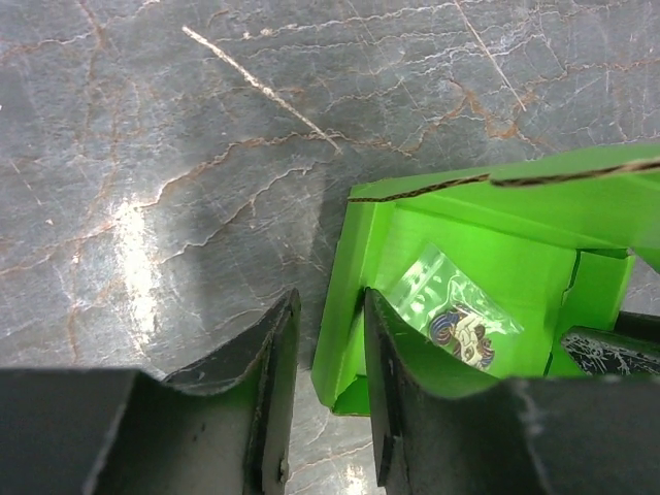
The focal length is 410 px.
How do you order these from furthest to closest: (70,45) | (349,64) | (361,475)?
1. (361,475)
2. (349,64)
3. (70,45)

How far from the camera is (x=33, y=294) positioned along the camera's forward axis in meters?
0.135

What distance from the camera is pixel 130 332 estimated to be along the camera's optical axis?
146 millimetres

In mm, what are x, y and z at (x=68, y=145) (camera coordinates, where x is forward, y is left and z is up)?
(132, 88, 34)

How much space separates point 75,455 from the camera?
30 millimetres

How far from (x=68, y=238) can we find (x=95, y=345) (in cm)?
3.9

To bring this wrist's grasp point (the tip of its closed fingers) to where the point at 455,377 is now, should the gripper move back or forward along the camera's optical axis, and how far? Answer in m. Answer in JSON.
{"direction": "back", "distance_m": 0.076}

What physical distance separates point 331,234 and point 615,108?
0.508ft

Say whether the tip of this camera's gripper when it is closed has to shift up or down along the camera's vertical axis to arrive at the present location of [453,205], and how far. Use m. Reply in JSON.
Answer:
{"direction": "up", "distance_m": 0.036}

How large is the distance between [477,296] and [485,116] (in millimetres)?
80

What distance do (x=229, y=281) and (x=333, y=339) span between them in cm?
4.5

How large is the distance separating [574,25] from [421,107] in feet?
0.284

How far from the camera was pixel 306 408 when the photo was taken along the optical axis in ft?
0.559

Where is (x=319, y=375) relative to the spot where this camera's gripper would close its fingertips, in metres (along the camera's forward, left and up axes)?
(0.012, 0.004, -0.031)

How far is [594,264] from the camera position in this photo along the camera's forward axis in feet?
0.640

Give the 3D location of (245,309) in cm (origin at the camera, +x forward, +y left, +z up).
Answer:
(15.7, 3.5, -2.4)

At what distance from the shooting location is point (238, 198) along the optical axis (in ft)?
0.492

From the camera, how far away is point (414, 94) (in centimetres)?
16.4

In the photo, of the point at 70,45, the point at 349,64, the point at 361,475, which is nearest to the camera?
the point at 70,45

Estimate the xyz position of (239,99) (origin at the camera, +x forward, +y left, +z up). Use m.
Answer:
(0.145, 0.035, 0.054)

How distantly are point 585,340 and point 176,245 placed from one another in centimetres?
17.4

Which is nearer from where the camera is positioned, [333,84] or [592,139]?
[333,84]

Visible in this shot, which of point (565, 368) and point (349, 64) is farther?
point (565, 368)

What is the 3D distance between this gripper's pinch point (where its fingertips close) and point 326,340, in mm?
19

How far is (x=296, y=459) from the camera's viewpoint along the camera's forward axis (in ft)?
0.566

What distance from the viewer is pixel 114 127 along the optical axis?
0.442 ft

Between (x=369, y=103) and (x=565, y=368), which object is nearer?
(x=369, y=103)
